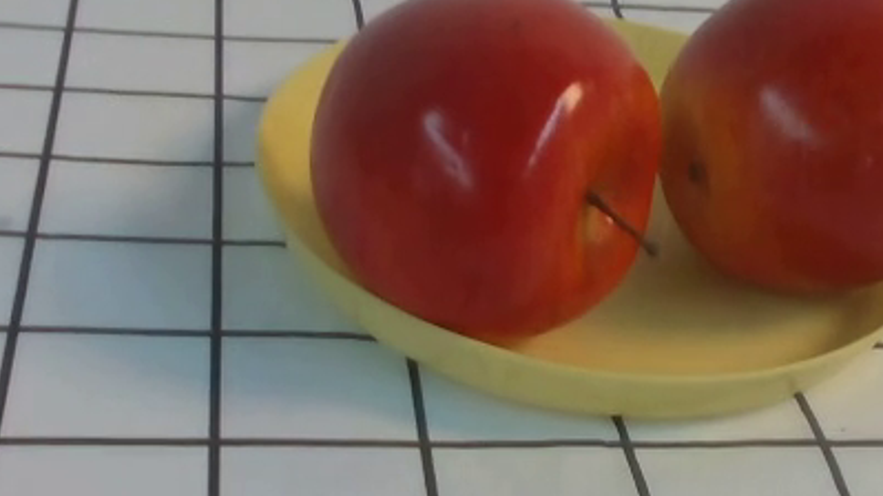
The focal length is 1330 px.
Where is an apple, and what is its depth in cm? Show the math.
Location: (483, 109)
Endpoints: (315, 114), (652, 199)
Size in the image = √((652 − 315)² + (199 − 114)²) = 348 px
True size ≈ 8.1 cm
Depth = focal length × true size ÷ size in the image = 1330 × 8.1 ÷ 348 = 31.0 cm
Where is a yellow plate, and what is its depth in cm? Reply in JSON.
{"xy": [684, 342], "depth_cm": 34.5}
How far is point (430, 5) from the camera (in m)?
0.304
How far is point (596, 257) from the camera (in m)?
0.308
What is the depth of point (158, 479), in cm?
29.4
